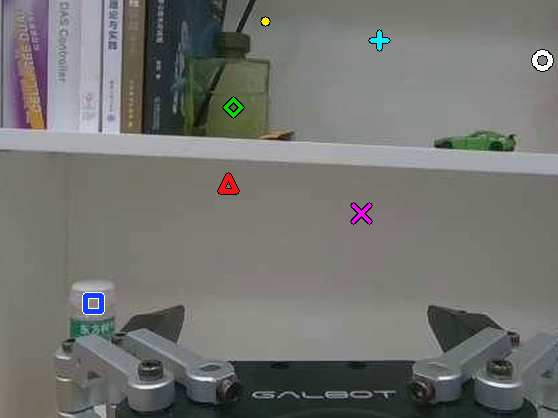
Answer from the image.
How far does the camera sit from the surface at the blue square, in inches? 19.0 inches
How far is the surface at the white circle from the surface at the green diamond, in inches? 17.0 inches
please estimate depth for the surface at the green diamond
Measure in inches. 21.9 inches
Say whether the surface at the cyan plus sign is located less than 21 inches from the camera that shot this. no
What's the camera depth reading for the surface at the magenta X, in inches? 27.6 inches
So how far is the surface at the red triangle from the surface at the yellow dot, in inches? 8.5 inches
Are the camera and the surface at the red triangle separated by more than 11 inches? yes
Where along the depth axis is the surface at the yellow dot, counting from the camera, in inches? 26.4 inches
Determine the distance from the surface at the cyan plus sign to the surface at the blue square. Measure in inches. 18.7 inches
